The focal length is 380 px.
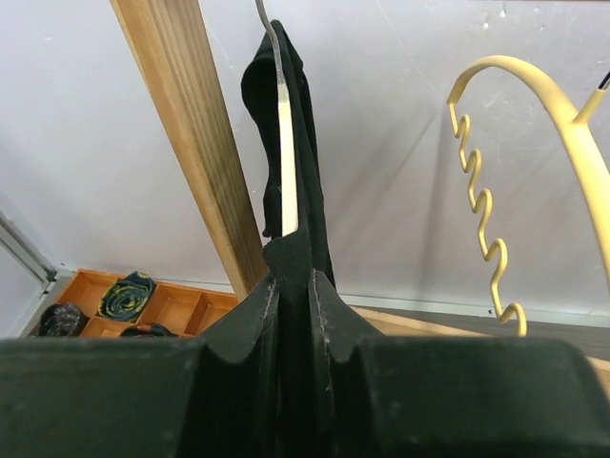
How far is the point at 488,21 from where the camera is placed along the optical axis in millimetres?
341

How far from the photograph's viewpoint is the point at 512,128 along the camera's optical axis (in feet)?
1.36

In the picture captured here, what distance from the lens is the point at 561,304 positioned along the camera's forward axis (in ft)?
2.09

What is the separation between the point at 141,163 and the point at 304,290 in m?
0.47

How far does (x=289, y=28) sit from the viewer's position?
0.37 meters

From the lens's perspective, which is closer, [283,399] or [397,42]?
[283,399]

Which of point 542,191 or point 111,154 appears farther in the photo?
point 111,154

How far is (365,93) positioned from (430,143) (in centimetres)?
10.1

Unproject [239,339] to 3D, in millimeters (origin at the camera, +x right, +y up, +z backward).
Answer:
(-13, -22, -79)

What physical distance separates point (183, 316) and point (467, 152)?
0.52 metres

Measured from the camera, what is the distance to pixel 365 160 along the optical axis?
47.8cm

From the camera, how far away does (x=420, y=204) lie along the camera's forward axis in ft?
1.70

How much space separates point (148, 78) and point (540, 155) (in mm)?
435

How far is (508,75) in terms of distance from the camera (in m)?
0.37

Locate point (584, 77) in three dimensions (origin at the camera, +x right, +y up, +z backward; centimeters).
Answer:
(27.9, 15.2, -36.3)

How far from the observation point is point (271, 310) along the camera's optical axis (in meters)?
0.10

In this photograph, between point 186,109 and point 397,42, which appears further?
point 397,42
